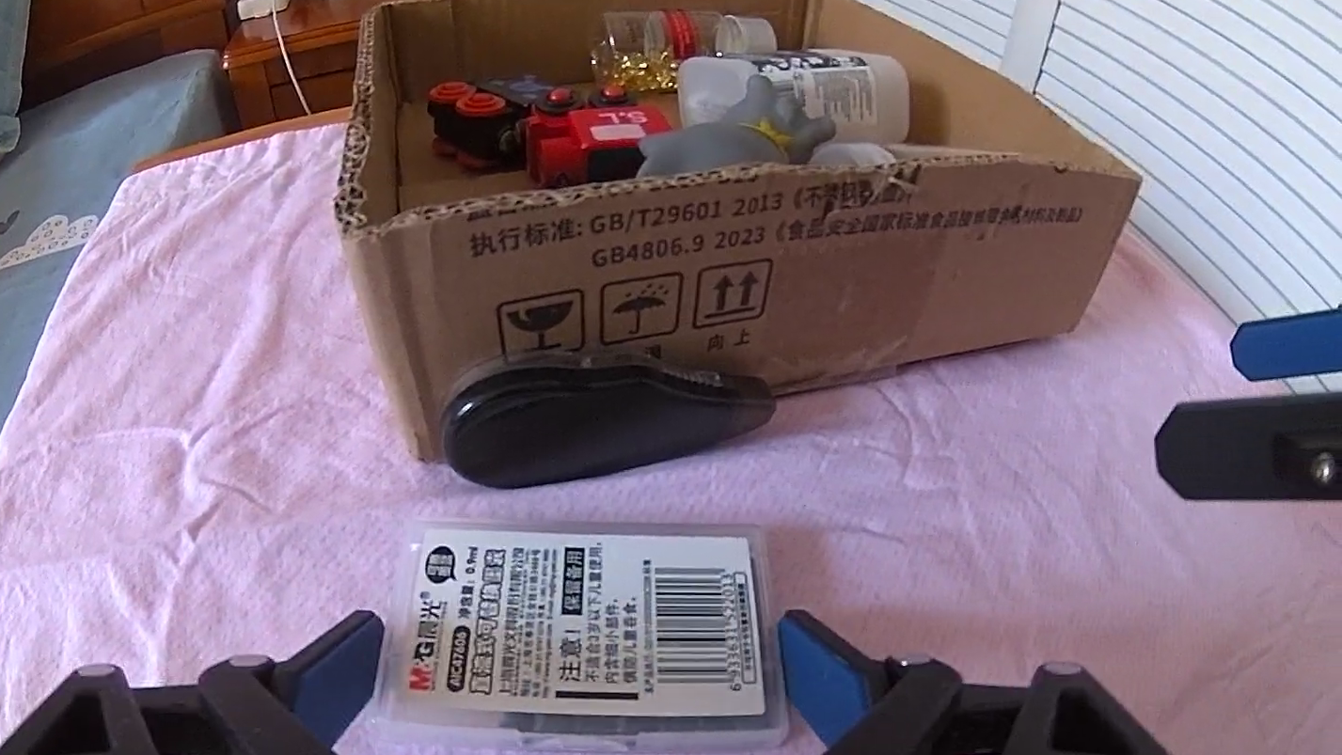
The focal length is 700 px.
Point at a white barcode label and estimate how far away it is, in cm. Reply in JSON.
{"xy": [571, 623], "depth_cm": 14.9}
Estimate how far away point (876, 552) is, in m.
0.172
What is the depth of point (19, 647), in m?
0.148
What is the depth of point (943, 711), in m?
0.078
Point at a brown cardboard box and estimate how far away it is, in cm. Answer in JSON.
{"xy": [785, 275], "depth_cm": 16.8}
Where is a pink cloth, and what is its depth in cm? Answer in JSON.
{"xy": [205, 483], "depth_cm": 18.5}
